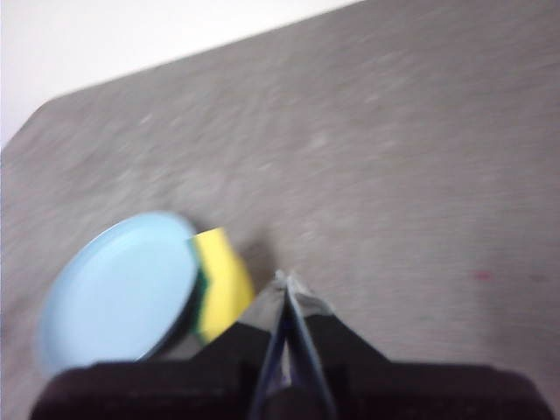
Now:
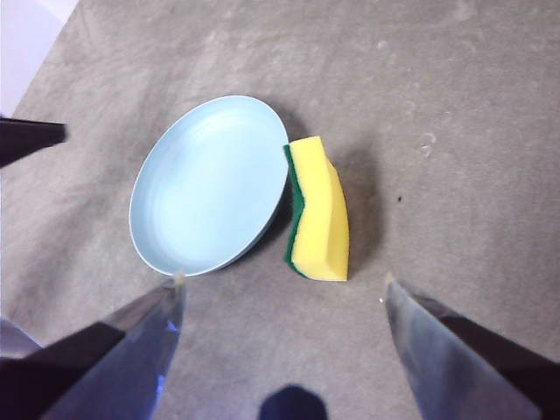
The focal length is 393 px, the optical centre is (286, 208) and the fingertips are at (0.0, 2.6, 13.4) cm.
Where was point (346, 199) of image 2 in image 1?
[251, 281]
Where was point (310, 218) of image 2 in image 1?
[217, 291]
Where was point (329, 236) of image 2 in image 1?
[235, 302]
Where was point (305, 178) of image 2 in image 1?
[211, 261]
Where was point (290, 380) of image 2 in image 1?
out of view
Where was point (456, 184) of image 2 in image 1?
[334, 257]
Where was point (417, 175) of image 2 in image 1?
[304, 255]
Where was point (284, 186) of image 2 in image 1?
[192, 284]
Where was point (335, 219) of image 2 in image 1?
[240, 290]
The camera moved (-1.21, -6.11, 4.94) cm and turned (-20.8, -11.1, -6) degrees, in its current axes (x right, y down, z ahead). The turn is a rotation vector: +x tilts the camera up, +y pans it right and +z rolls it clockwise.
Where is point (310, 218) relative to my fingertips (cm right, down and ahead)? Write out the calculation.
Same point in image 1: (217, 291)
Lens distortion: small
Without the rotation = (217, 291) rotated by (20.8, 11.1, 6) degrees = (294, 143)
Shift in y = 143 − 218 = -75 px
Pixels from centre = 143 − 208 = -65 px
Depth = (focal length × move down − pixels from centre × move ahead) / shift = (393 × (-6.11) − (-65) × 4.94) / (-75) = (-2401.23 − (-321.1)) / (-75) = -2080.13 / (-75) = 27.7 cm
Right of the camera = (x − centre x) × depth / focal length = (310 − 286) × 27.7 / 393 = 1.7 cm
Down from the camera = (y − centre y) × depth / focal length = (218 − 208) × 27.7 / 393 = 0.7 cm
From the fingertips = (right, down, depth) − fingertips = (1.7, 0.7, 27.7) − (0.0, 2.6, 13.4) = (1.7, -1.9, 14.3) cm
Between the fingers? no
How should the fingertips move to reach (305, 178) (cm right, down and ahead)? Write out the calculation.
Same point in image 1: (211, 261)
Lens distortion: small
Without the rotation = (211, 261) rotated by (20.8, 11.1, 6) degrees = (290, 112)
Shift in y = 112 − 178 = -66 px
Pixels from centre = 112 − 208 = -96 px
Depth = (focal length × move down − pixels from centre × move ahead) / shift = (393 × (-6.11) − (-96) × 4.94) / (-66) = (-2401.23 − (-474.24)) / (-66) = -1926.99 / (-66) = 29.2 cm
Right of the camera = (x − centre x) × depth / focal length = (305 − 286) × 29.2 / 393 = 1.4 cm
Down from the camera = (y − centre y) × depth / focal length = (178 − 208) × 29.2 / 393 = -2.2 cm
From the fingertips = (right, down, depth) − fingertips = (1.4, -2.2, 29.2) − (0.0, 2.6, 13.4) = (1.4, -4.8, 15.8) cm
Between the fingers? no
